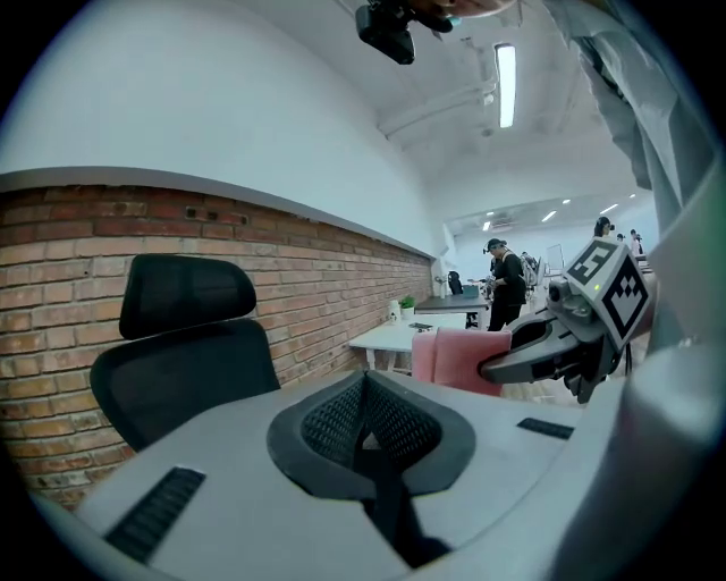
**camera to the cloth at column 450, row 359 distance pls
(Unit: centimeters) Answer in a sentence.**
The camera is 16.7 cm from the cloth at column 450, row 359.

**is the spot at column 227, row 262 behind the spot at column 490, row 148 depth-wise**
No

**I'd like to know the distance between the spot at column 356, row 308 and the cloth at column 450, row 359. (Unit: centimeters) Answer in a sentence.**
It comes to 103.9 cm.

